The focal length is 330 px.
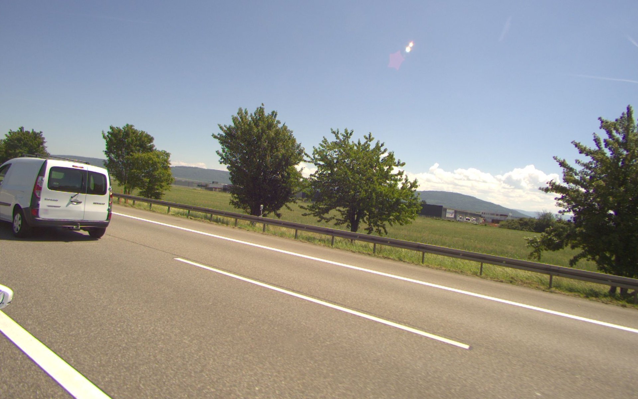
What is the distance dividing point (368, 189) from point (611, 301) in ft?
37.5

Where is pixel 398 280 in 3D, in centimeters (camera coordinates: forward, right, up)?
(846, 203, -178)

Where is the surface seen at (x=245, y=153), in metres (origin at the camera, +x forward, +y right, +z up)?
(21.96, -5.04, 3.51)

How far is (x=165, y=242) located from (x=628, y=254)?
1567 cm

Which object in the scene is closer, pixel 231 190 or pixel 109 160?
pixel 231 190

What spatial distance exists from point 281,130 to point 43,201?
59.3 feet

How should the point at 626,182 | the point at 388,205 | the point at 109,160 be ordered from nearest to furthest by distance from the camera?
the point at 626,182
the point at 388,205
the point at 109,160

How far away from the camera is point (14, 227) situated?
865cm

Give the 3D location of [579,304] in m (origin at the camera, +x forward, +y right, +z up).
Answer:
(8.37, 6.61, -2.35)

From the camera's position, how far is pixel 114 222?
7512 mm

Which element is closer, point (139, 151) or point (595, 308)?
point (595, 308)

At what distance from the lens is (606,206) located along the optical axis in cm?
1191

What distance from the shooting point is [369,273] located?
348 inches

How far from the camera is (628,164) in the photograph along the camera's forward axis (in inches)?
491

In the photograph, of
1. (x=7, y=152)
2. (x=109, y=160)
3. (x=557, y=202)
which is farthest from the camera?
(x=7, y=152)

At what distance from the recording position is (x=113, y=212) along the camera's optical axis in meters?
7.47

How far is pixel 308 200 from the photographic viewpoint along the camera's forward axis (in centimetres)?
2229

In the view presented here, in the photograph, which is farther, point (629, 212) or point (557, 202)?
point (557, 202)

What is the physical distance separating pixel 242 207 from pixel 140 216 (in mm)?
7742

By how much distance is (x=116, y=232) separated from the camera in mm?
7504

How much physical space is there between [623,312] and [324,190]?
15.4 m

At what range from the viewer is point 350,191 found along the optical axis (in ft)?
59.7

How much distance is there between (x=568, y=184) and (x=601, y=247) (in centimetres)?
331
